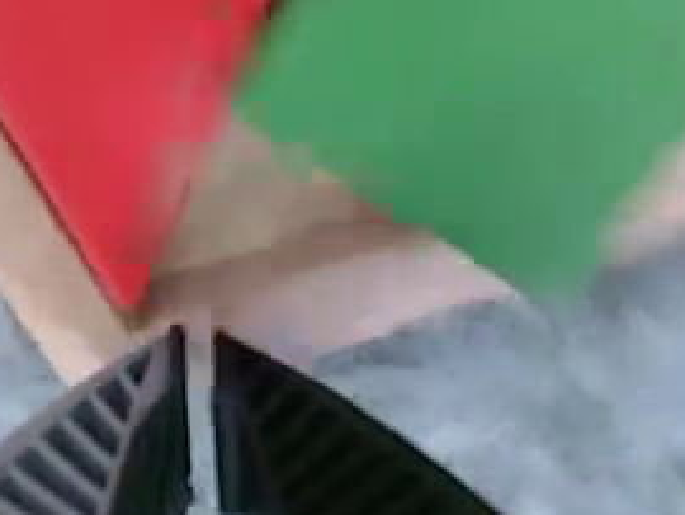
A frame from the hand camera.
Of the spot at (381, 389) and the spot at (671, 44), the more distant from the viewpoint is the spot at (381, 389).
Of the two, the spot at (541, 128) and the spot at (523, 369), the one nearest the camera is the spot at (541, 128).
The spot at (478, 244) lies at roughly 10.9 cm from the camera.
